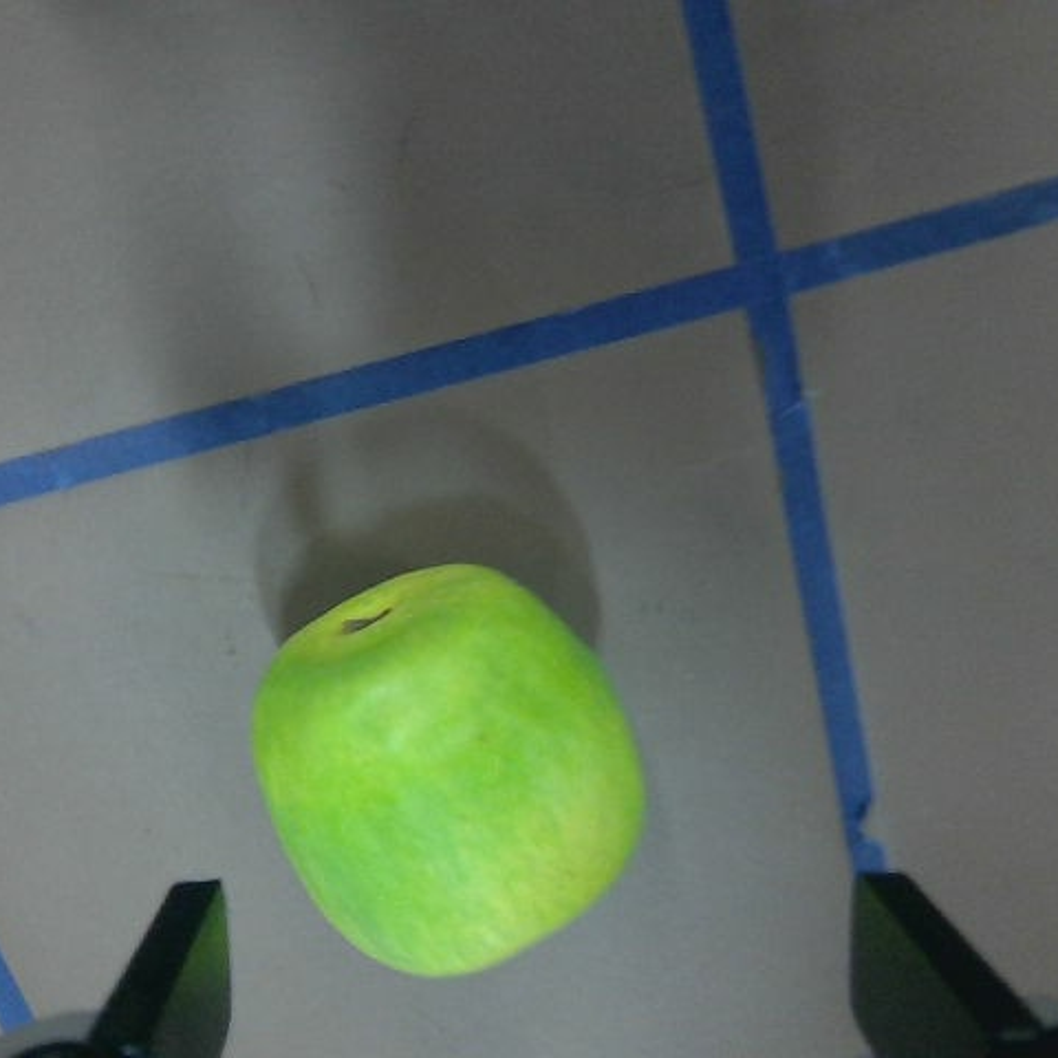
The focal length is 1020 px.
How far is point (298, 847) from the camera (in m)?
0.21
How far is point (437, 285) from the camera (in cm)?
22.8
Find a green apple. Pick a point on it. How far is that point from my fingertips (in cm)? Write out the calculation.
Where the fingertips would meet: at (532, 899), depth ≈ 16.0 cm
Green apple: at (450, 772), depth ≈ 19.2 cm
Forward = object depth - fingertip depth = 19.2 - 16.0 = 3.2 cm
Right of the fingertips ≈ -1.3 cm
Down from the fingertips ≈ -1.2 cm
Total distance = sqrt(forward^2 + right^2 + down^2) = sqrt(3.2^2 + (-1.3)^2 + (-1.2)^2) = 3.7 cm
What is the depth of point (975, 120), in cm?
22.4
